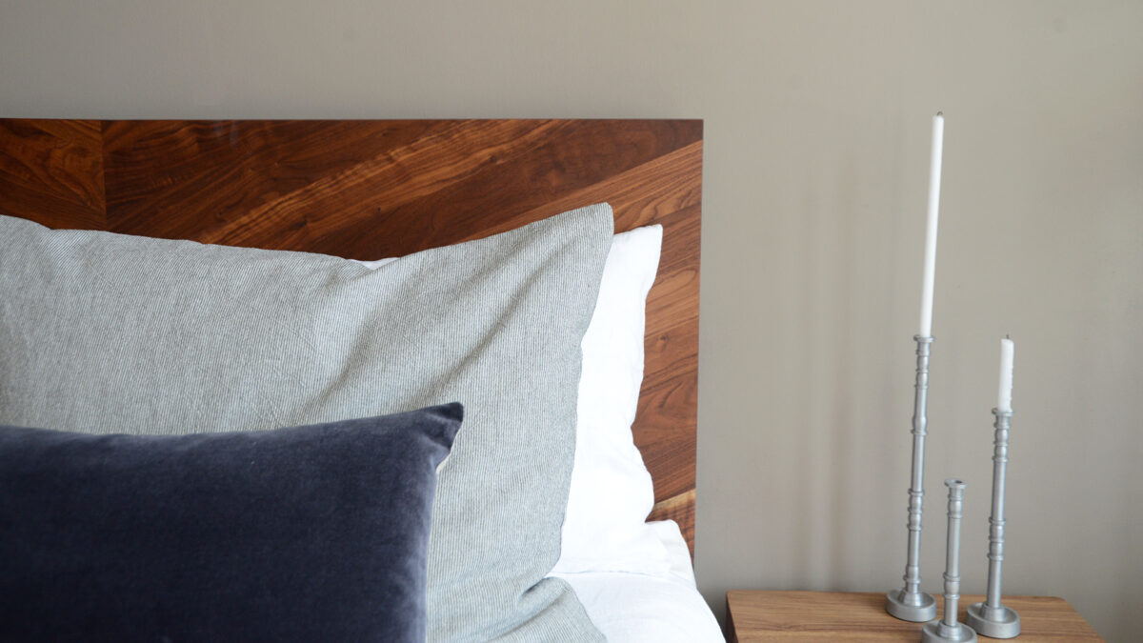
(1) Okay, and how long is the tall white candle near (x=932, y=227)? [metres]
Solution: 0.29
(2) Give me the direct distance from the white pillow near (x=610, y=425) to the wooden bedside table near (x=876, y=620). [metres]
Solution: 0.47
